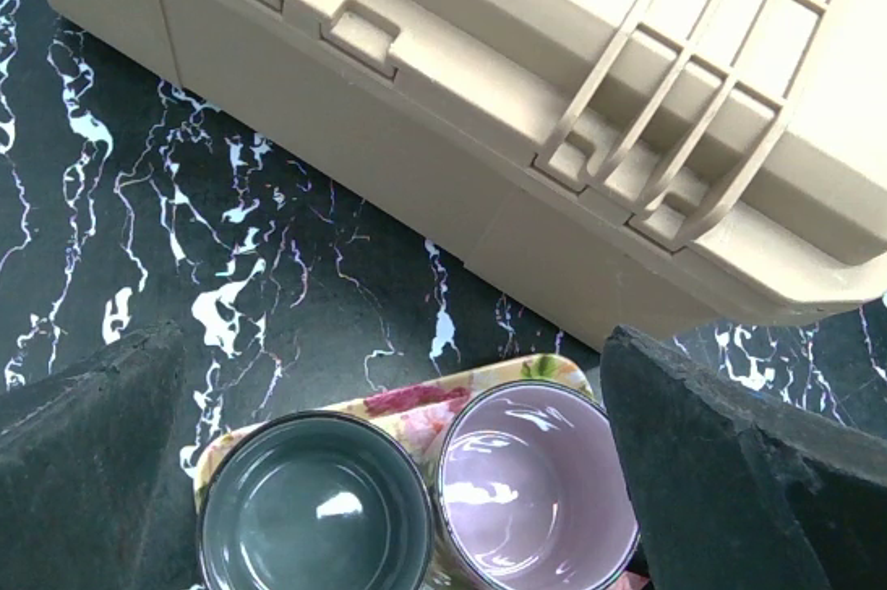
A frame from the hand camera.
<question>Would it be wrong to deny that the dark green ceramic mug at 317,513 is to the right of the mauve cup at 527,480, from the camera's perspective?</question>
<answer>no</answer>
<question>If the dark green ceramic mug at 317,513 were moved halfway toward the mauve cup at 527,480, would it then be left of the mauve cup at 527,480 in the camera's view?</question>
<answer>yes</answer>
